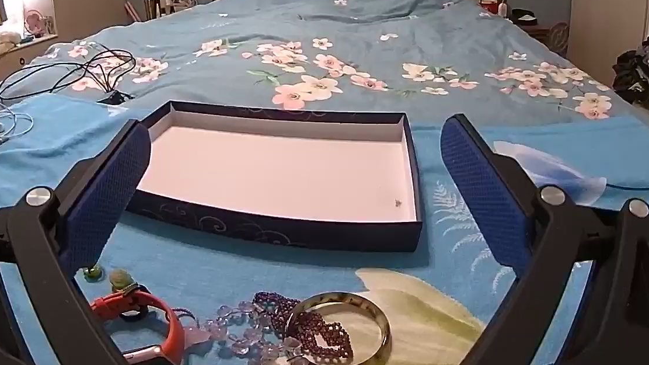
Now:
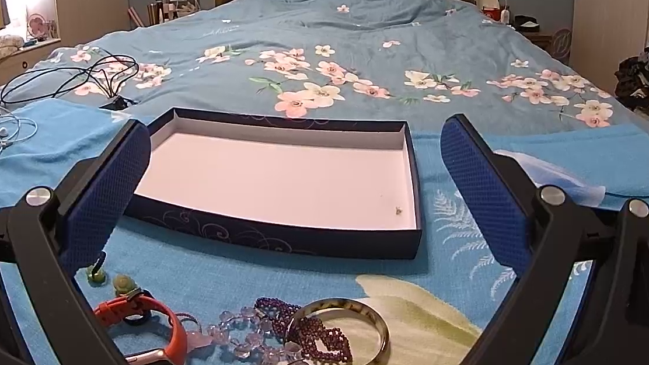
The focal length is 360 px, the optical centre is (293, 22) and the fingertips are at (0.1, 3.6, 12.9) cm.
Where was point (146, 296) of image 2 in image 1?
[142, 291]
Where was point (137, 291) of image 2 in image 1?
[133, 286]
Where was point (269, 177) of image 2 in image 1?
[267, 169]
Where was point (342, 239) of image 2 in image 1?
[341, 231]
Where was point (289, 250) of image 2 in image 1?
[287, 243]
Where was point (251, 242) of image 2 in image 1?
[248, 235]
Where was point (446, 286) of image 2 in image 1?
[447, 279]
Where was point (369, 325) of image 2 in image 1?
[370, 319]
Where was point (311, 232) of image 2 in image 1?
[309, 225]
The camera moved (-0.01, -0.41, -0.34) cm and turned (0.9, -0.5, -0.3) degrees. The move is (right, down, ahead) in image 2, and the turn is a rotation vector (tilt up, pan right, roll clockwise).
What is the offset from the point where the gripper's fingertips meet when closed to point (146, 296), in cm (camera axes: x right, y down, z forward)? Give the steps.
In image 1: (142, 291)
Lens distortion: too large to triangulate
Depth ~ 16.7 cm
Right of the camera ~ -9.5 cm
Down from the camera ~ 17.7 cm
From the fingertips = (right, down, depth) - fingertips = (-9.5, 17.7, 16.7) - (0.1, 3.6, 12.9) = (-9.6, 14.1, 3.8) cm
Is that point where the fingertips would close? no
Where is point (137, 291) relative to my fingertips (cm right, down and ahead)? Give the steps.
In image 1: (133, 286)
Lens distortion: too large to triangulate
Depth ~ 17.3 cm
Right of the camera ~ -10.5 cm
Down from the camera ~ 18.0 cm
From the fingertips = (right, down, depth) - fingertips = (-10.5, 18.0, 17.3) - (0.1, 3.6, 12.9) = (-10.6, 14.4, 4.4) cm
Is that point where the fingertips would close? no
